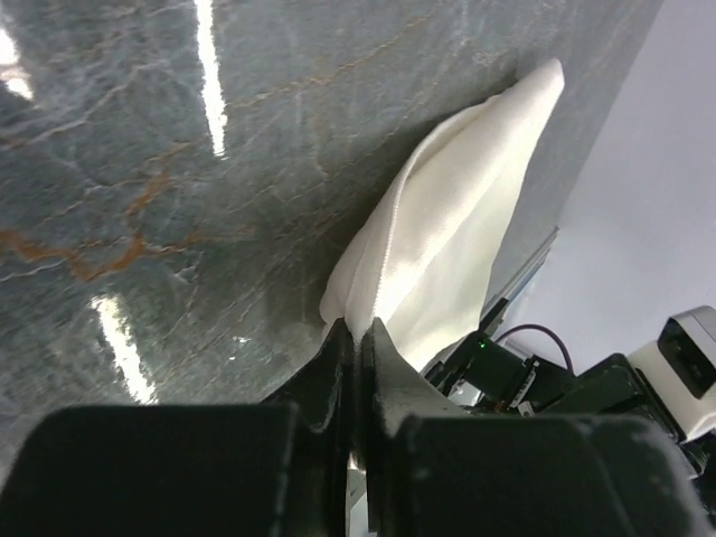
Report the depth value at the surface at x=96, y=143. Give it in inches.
3.4in.
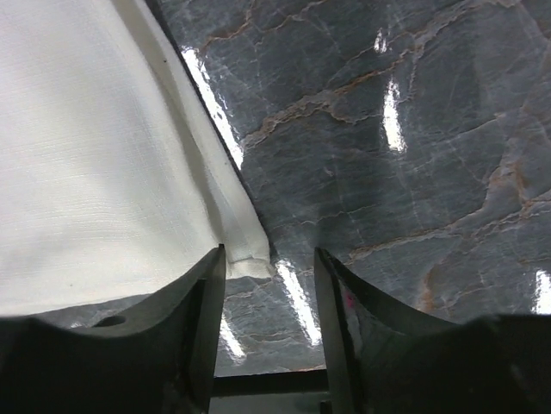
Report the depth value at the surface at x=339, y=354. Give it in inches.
3.4in.
